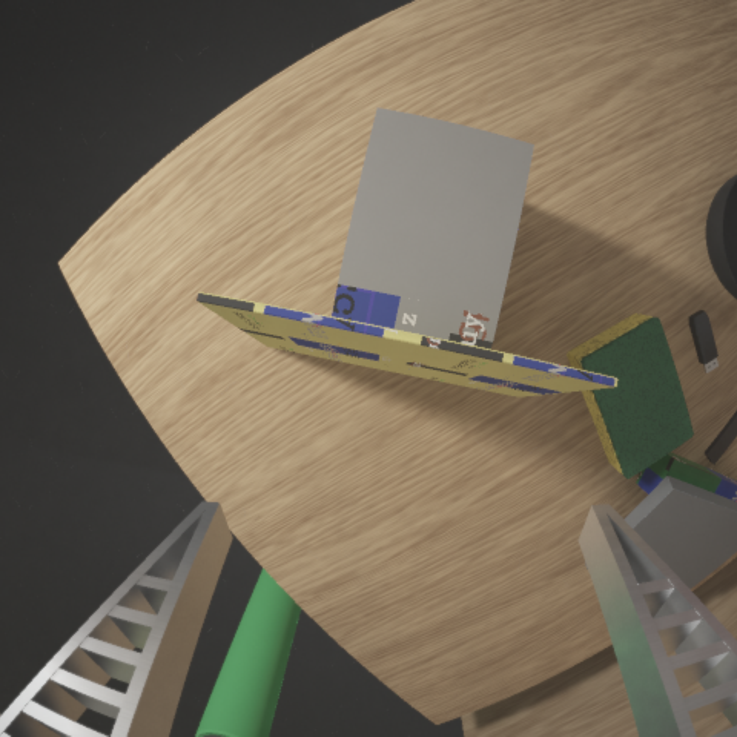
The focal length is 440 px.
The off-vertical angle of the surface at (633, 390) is 90 deg.
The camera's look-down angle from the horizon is 78 deg.
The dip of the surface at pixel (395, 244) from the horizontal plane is 0 deg.
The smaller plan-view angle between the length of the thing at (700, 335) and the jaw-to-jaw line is 63 deg.
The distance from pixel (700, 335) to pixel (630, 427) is 0.10 m.
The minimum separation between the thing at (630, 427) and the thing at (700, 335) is 0.04 m.
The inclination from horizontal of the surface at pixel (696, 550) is 21 deg.
